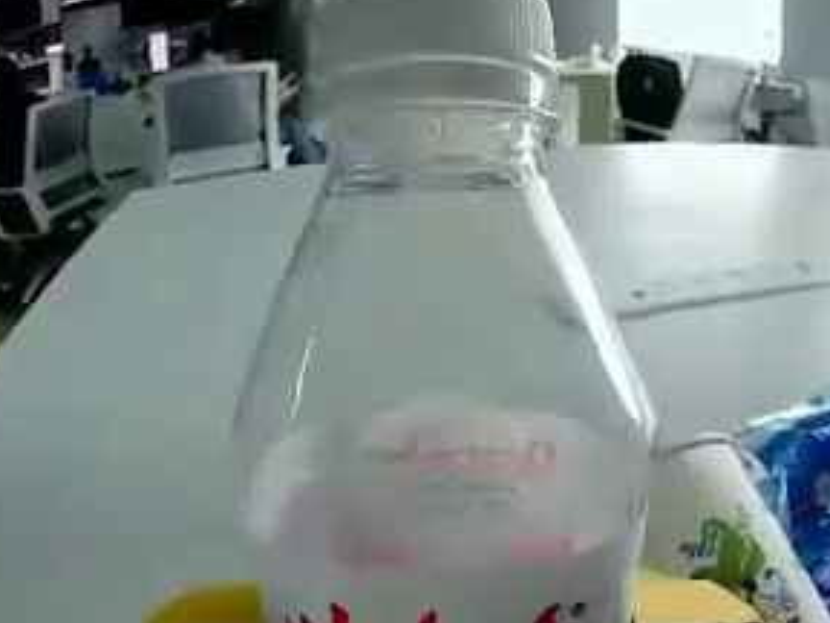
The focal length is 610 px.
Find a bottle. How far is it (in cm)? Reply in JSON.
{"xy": [445, 419], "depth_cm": 6.4}
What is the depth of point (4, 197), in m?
2.062
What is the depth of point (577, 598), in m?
0.065
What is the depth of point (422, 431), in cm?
6.3
